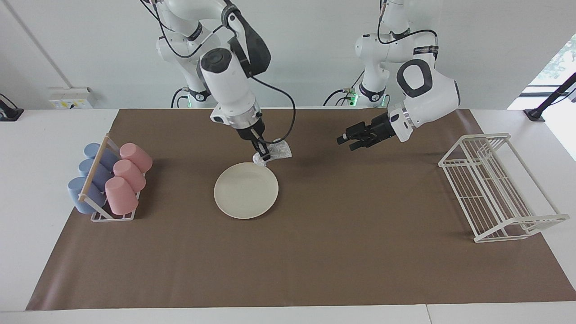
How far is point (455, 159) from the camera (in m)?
1.09
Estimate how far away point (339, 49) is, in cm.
171.7
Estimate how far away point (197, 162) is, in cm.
106.9
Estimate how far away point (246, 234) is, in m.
0.91
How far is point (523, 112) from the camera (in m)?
1.28
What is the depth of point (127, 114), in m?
1.21
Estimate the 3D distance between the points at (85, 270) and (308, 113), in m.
0.98
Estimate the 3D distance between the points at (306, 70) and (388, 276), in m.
1.40
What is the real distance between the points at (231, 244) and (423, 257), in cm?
60.5
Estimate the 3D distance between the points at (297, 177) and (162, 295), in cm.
56.6
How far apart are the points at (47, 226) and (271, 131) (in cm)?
83.9
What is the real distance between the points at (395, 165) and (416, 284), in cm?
43.0
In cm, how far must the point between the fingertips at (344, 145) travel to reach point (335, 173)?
18.4
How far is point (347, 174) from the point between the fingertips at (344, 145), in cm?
18.8
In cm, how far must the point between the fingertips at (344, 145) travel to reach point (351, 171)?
19.5
